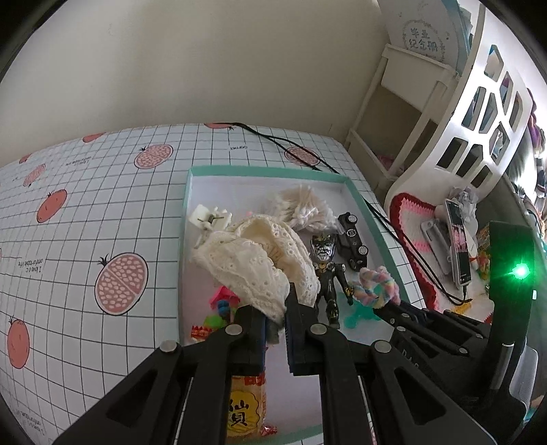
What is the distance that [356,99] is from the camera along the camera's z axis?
0.429 meters

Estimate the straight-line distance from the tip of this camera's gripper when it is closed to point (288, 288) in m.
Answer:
0.031

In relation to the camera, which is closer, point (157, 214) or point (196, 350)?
point (196, 350)

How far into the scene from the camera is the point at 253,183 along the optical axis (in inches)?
10.80

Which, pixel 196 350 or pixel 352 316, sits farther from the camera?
pixel 352 316

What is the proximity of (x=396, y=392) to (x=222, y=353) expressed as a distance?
0.059 meters

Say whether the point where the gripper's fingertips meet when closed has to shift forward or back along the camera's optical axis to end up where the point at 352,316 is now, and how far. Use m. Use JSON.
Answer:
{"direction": "forward", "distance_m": 0.063}

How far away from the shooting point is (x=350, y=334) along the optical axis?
0.612 ft

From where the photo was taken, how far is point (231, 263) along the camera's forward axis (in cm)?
10.5

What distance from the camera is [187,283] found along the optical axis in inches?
7.26

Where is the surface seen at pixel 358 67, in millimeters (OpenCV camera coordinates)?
(207, -403, 353)

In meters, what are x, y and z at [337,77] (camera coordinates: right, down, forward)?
(0.154, -0.376, 0.381)

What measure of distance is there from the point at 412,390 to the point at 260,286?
79 millimetres

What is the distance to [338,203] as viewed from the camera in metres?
0.297

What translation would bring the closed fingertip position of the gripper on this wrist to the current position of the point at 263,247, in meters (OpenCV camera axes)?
(-0.006, -0.027, 0.005)

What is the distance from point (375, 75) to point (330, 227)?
44.5cm

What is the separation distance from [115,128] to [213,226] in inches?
18.74

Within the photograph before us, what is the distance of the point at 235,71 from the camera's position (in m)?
0.349

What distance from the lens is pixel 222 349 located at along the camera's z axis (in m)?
0.065

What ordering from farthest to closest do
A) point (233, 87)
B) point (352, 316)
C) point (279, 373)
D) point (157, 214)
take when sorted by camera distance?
point (233, 87) → point (157, 214) → point (352, 316) → point (279, 373)

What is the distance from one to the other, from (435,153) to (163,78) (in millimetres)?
539

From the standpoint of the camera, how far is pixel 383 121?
1.509 feet

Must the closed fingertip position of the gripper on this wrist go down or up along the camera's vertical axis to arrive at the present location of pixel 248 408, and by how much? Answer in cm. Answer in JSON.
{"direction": "down", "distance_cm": 7.9}

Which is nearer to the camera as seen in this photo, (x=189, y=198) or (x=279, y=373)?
(x=279, y=373)

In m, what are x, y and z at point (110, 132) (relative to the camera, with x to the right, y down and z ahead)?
(-0.342, -0.217, 0.305)

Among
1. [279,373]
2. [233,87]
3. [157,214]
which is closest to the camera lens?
[279,373]

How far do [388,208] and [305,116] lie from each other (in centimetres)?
31.5
